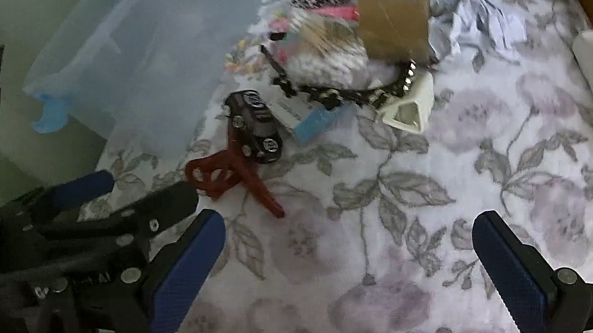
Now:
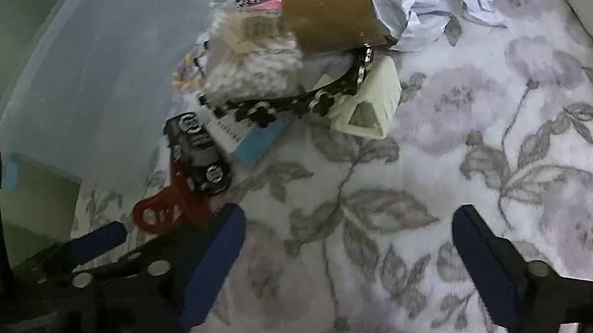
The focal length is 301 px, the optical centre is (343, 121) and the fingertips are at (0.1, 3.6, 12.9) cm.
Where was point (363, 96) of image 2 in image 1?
[410, 99]
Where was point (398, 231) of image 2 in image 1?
[423, 206]
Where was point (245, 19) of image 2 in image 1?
[324, 22]
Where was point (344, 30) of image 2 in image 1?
[397, 46]
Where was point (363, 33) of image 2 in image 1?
[411, 51]
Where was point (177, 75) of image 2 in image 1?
[230, 57]
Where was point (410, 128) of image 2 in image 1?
[439, 130]
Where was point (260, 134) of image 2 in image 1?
[320, 116]
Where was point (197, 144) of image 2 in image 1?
[259, 117]
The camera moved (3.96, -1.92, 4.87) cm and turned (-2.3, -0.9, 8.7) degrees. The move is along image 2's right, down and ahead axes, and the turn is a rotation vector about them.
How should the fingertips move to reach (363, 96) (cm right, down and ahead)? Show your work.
Same point in image 1: (410, 99)
Lens distortion: small
Corrected for the turn = (410, 99) rotated by (2.3, 0.9, -8.7) degrees = (410, 76)
Disparity in x = 410 - 363 = 47 px
Pixels from centre = 410 - 343 = 67 px
Depth = (focal length * move right - pixels from centre * move ahead) / disparity = (301 * 3.96 - 67 * 4.87) / 47 = (1191.96 - 326.29) / 47 = 865.67 / 47 = 18.4 cm
Right of the camera = (x - centre x) * depth / focal length = (363 - 343) * 18.4 / 301 = 1.2 cm
Down from the camera = (y - centre y) * depth / focal length = (96 - 121) * 18.4 / 301 = -1.5 cm
Offset = (right, down, depth) - fingertips = (1.2, -1.5, 18.4) - (0.1, 3.6, 12.9) = (1.1, -5.1, 5.5) cm
Between the fingers? no
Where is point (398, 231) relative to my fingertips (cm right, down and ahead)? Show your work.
Same point in image 1: (423, 206)
Lens distortion: small
Corrected for the turn = (423, 206) rotated by (2.3, 0.9, -8.7) degrees = (438, 180)
Disparity in y = 180 - 231 = -51 px
Pixels from centre = 180 - 121 = 59 px
Depth = (focal length * move down - pixels from centre * move ahead) / disparity = (301 * (-1.92) - 59 * 4.87) / (-51) = (-577.92 - 287.33) / (-51) = -865.25 / (-51) = 17.0 cm
Right of the camera ≈ 3.3 cm
Down from the camera ≈ 6.6 cm
Offset = (right, down, depth) - fingertips = (3.3, 6.6, 17.0) - (0.1, 3.6, 12.9) = (3.2, 3.0, 4.1) cm
Between the fingers? no
